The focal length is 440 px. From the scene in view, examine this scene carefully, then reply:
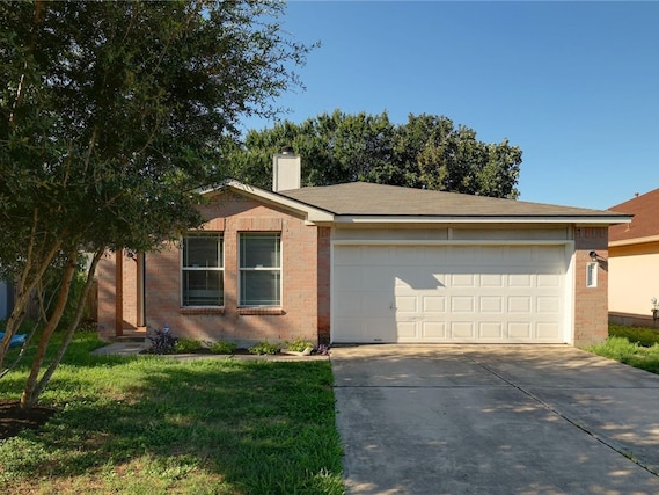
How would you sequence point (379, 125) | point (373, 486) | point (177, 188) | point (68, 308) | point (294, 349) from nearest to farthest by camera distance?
point (373, 486)
point (177, 188)
point (294, 349)
point (68, 308)
point (379, 125)

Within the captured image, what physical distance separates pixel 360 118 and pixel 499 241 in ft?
58.5

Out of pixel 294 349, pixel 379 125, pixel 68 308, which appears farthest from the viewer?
pixel 379 125

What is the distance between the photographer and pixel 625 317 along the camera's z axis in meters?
14.4

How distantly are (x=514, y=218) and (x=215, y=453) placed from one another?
26.7 feet

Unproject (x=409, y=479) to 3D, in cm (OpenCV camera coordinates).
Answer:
(68, 198, 375)

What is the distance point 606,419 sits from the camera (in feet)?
17.3

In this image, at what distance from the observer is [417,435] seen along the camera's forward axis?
4.72 meters

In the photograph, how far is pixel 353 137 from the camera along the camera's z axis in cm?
2598

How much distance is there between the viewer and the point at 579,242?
9.98 m

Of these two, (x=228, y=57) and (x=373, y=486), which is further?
(x=228, y=57)

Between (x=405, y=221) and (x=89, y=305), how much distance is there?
9098mm

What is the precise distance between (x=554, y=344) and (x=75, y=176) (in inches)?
402

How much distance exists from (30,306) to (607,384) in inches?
540

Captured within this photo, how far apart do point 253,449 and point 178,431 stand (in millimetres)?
957

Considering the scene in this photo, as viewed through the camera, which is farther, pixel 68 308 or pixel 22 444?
pixel 68 308

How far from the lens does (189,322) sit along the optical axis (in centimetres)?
954

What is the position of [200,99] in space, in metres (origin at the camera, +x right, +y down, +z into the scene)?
(-1.38, -1.59, 4.70)

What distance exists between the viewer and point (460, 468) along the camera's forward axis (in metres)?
3.95

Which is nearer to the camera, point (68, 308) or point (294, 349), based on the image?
point (294, 349)

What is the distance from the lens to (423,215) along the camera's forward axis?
983 centimetres

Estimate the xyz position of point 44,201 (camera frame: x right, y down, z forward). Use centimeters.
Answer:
(-245, -40, 375)

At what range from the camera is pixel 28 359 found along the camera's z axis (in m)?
7.89
